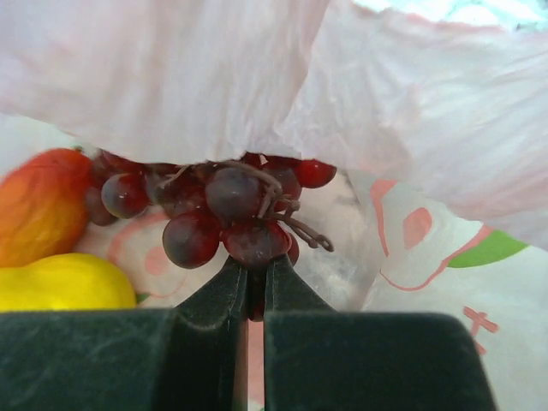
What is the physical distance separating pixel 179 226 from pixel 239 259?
31 millimetres

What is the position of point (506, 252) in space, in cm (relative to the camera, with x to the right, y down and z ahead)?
(13.3, 2.6, 19.1)

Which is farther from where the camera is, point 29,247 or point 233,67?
point 29,247

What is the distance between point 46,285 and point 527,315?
10.30 inches

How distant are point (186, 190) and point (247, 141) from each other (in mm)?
36

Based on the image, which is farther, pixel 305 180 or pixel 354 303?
pixel 354 303

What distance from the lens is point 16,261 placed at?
0.647ft

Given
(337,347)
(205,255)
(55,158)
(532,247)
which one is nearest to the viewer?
(337,347)

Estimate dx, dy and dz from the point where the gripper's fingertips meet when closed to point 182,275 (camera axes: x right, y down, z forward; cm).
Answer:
(-5.7, 2.6, 7.7)

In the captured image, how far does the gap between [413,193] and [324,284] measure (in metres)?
0.079

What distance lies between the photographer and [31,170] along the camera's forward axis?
0.682ft

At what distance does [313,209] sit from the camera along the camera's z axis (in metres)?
0.220

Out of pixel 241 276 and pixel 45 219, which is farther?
pixel 45 219

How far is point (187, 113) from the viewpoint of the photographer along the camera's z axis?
135mm

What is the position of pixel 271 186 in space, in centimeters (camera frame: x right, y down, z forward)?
(-0.2, -0.8, 13.2)

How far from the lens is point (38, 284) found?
176 mm

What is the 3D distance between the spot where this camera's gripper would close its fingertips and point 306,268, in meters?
0.070

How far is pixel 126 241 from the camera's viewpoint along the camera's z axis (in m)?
0.241

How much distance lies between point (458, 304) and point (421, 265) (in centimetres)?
2.9

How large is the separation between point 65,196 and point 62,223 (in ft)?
0.061

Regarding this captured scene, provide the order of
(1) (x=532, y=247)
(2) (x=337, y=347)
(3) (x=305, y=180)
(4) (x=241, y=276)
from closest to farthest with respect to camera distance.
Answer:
(2) (x=337, y=347) → (4) (x=241, y=276) → (3) (x=305, y=180) → (1) (x=532, y=247)

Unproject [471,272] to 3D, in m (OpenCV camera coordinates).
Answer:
(0.113, 0.038, 0.193)

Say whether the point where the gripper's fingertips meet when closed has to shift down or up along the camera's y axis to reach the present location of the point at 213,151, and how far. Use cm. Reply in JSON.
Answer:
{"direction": "up", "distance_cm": 4.3}

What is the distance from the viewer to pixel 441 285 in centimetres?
19.4

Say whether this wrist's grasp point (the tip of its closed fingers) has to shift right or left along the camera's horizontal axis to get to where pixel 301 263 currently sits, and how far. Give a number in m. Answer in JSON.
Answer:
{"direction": "right", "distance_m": 0.022}

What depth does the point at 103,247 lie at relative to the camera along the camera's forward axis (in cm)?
24.3

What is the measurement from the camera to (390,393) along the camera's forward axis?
0.029 metres
